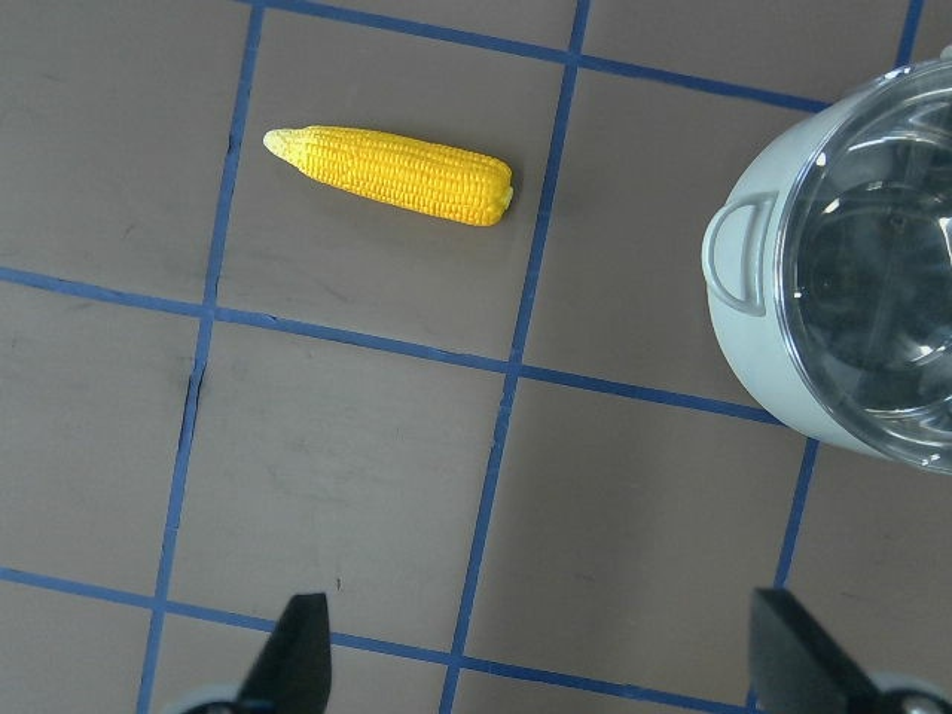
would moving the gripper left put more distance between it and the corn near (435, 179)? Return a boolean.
False
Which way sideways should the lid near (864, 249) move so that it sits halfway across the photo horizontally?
Left
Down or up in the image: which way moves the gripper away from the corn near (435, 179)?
Down
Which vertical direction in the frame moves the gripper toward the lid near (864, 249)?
Up
